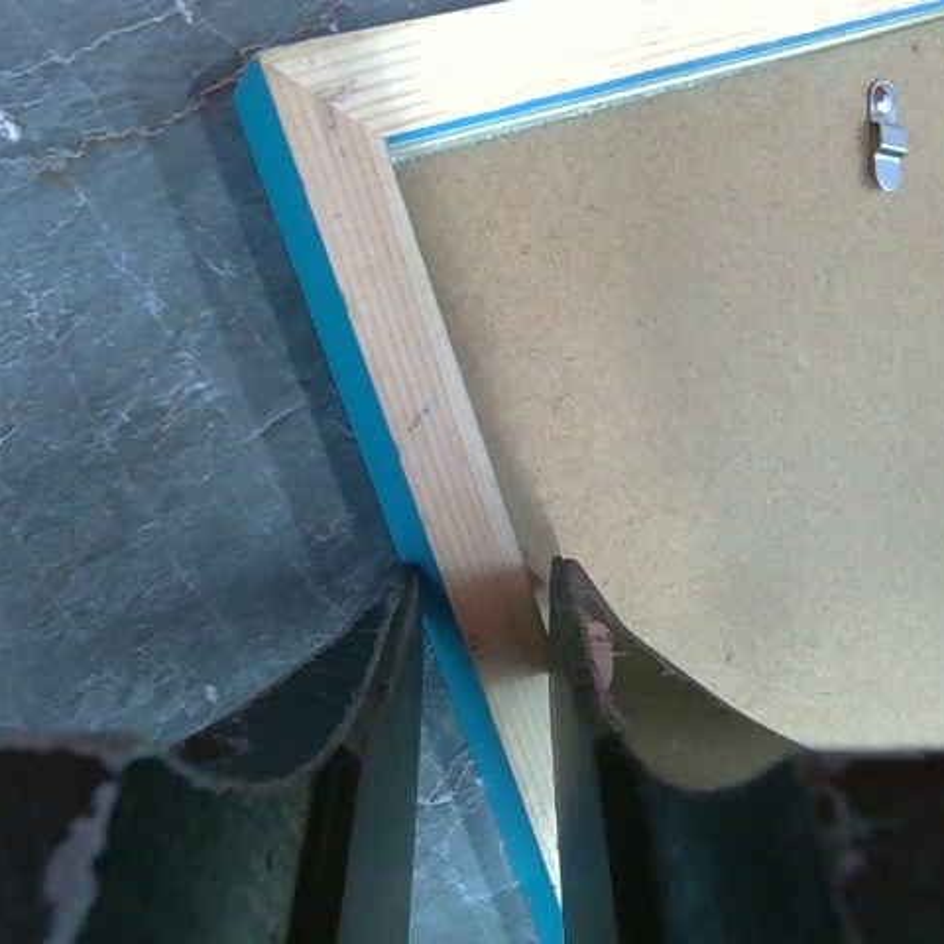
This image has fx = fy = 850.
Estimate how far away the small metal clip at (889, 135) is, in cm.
18.3
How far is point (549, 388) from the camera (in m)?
0.151
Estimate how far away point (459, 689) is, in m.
0.146
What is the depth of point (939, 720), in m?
0.197
